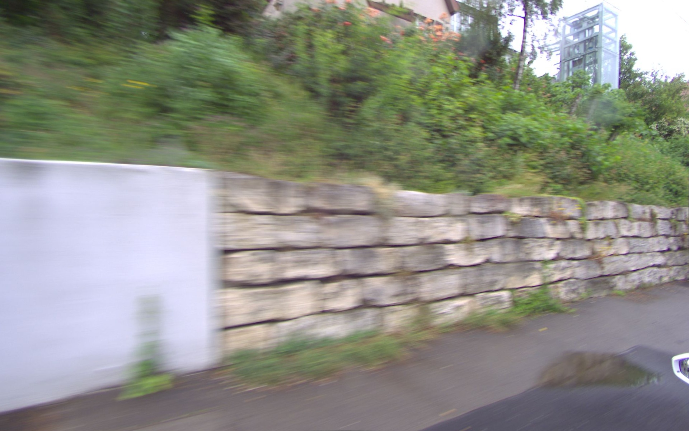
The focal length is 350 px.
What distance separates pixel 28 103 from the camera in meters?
3.36

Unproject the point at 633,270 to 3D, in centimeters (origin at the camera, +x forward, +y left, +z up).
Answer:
(712, -577, -101)

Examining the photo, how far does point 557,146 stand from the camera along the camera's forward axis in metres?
7.62

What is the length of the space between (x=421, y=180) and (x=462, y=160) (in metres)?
1.29

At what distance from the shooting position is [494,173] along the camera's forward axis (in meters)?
6.70

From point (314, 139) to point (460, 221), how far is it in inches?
89.1

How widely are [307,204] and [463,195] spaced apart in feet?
7.73

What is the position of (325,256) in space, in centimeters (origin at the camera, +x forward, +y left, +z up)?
(366, 23, -38)

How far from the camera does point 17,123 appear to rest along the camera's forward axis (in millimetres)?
3227

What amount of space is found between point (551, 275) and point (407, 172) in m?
2.77

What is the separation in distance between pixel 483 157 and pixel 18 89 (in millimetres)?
6659

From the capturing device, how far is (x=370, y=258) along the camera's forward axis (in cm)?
396

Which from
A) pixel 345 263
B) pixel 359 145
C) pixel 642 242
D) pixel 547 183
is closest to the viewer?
pixel 345 263

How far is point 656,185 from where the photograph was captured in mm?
9734

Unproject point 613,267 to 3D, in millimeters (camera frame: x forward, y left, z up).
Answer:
(6774, -5096, -914)

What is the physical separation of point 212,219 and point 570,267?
5.95 meters

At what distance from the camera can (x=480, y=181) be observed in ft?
19.4

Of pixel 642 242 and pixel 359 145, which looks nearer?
pixel 359 145

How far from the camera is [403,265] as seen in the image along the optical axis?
4.32 m

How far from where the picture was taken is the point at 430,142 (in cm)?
619

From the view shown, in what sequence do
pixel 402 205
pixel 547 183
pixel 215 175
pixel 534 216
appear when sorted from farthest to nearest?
pixel 547 183
pixel 534 216
pixel 402 205
pixel 215 175

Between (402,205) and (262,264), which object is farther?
(402,205)

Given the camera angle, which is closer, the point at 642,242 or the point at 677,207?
the point at 642,242
